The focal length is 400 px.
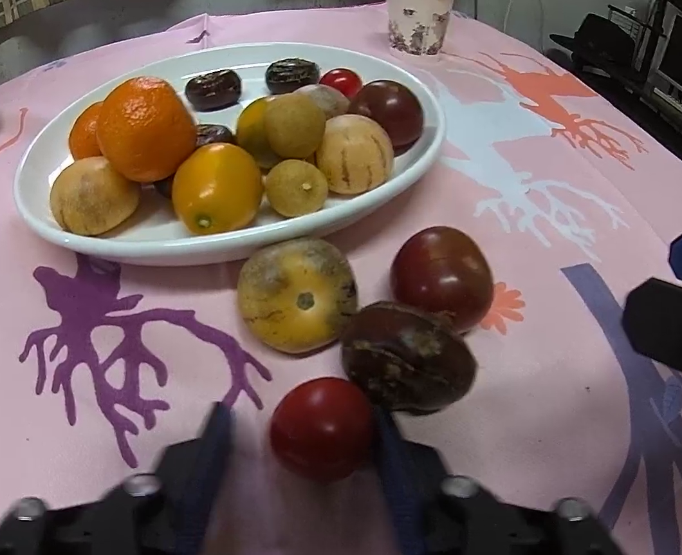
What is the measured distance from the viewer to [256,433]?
118mm

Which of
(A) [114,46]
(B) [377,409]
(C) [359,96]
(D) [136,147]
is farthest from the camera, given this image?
(A) [114,46]

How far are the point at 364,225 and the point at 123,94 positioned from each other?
124 mm

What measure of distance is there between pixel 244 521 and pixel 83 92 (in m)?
0.394

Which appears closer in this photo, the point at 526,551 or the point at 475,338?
the point at 526,551

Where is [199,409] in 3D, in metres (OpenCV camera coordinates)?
(-0.047, 0.044, 0.121)

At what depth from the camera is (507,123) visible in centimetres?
26.8

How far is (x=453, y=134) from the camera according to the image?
253 millimetres

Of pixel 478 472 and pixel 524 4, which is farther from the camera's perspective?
pixel 524 4

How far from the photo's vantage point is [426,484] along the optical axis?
3.11 inches

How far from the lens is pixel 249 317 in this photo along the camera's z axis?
0.127 m

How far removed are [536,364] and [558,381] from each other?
12 millimetres

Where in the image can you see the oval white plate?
[38, 205]

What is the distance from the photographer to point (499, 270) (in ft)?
0.574

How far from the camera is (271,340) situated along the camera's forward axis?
5.09 inches

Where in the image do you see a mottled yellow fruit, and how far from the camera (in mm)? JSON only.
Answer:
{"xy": [296, 295], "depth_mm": 127}

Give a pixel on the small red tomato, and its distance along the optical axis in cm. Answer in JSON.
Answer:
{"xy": [322, 427], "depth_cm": 10.1}

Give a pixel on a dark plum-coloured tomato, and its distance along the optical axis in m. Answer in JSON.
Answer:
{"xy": [442, 286], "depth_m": 0.131}

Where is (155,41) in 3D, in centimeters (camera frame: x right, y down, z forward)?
(-22.4, -30.7, 39.8)

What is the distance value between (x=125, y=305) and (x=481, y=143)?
0.235 meters

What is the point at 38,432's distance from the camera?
0.353ft
